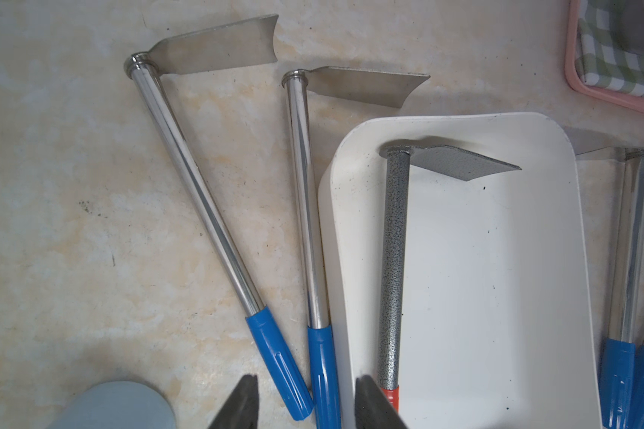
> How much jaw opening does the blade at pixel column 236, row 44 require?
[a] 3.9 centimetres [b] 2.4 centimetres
[a]
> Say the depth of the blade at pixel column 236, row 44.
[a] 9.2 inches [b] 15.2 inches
[a]
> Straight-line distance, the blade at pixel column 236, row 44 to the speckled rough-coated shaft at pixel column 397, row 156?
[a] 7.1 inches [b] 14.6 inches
[a]
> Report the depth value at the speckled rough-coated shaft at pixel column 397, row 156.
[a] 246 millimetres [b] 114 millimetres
[a]
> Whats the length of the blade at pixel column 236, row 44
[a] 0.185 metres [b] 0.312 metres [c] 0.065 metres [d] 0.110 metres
[d]
